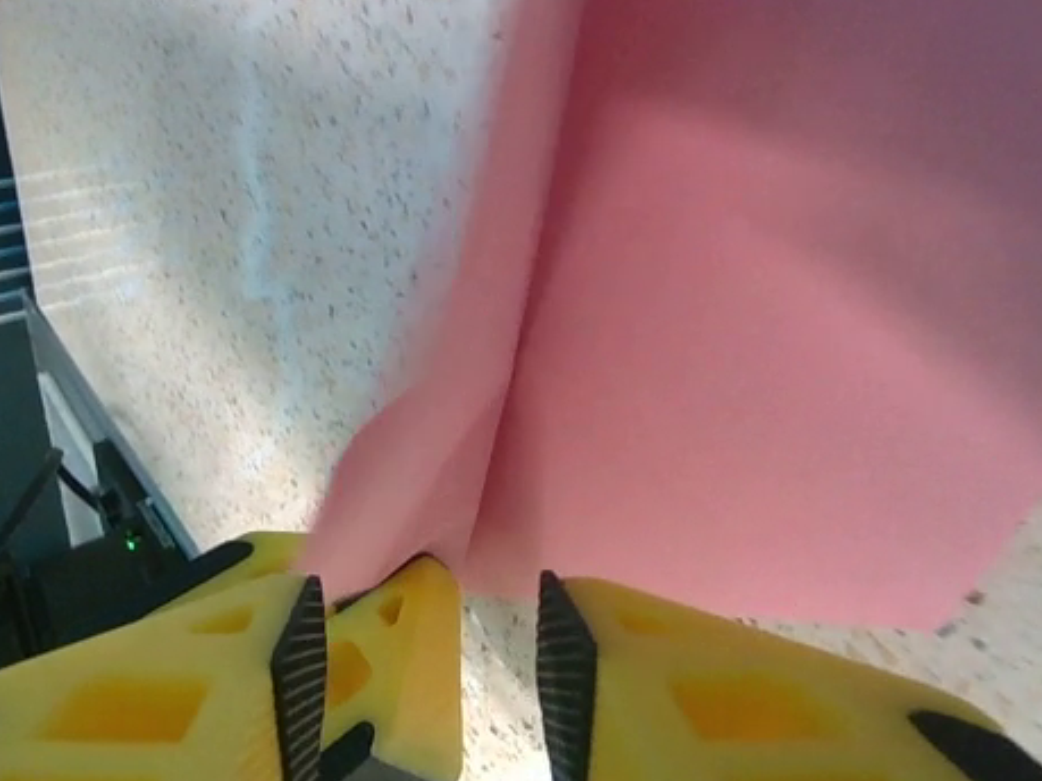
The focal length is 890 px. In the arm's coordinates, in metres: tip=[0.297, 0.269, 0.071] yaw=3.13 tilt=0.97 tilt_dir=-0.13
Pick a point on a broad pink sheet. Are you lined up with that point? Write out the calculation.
Broad pink sheet: pixel (820, 314)
Spot straight below the gripper: (800, 435)
Offset right in the picture ~ 0.001 m
Offset up in the picture ~ 0.019 m
Picture right, in the arm's axes = (cos(yaw), sin(yaw)) = (cos(3.13), sin(3.13)) = (-1.000, 0.012)
Picture up, in the arm's axes = (-sin(yaw), cos(yaw)) = (-0.012, -1.000)
Move = offset right * picture right + offset up * picture up = 0.001 * (-1.000, 0.012) + 0.019 * (-0.012, -1.000) = (-0.001, -0.019) m
New position = tip + move = (0.297, 0.269) + (-0.001, -0.019) = (0.296, 0.250) m
Length of the move = sqrt((-0.001)**2 + (-0.019)**2) = 0.019 m
Lined up (within 0.02 m)? 0.019 < 0.02, so yes
